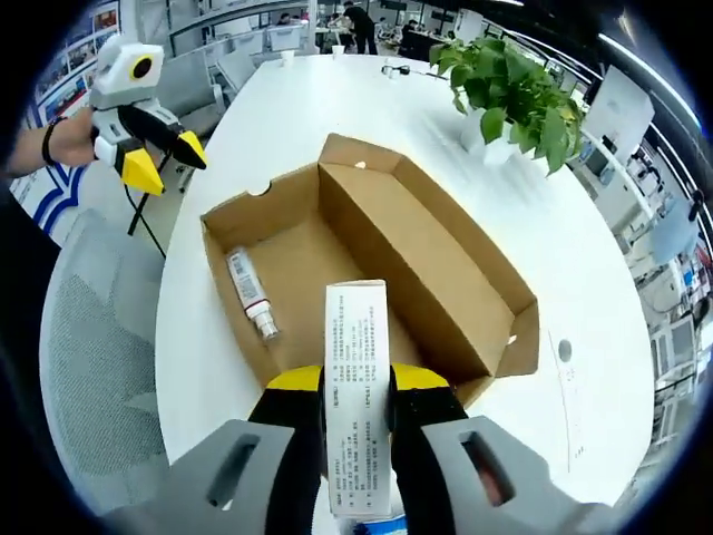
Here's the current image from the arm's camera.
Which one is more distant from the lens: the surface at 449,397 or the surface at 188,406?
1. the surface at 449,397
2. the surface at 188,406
2.
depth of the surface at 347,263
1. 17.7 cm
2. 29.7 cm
2.
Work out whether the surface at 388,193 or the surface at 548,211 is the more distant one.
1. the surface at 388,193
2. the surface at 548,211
2.
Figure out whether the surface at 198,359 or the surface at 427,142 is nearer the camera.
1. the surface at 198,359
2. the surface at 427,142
1.
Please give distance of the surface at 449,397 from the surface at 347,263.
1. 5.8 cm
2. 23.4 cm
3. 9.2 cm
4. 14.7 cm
2.
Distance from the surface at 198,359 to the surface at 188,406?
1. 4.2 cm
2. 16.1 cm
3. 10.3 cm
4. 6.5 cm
4.
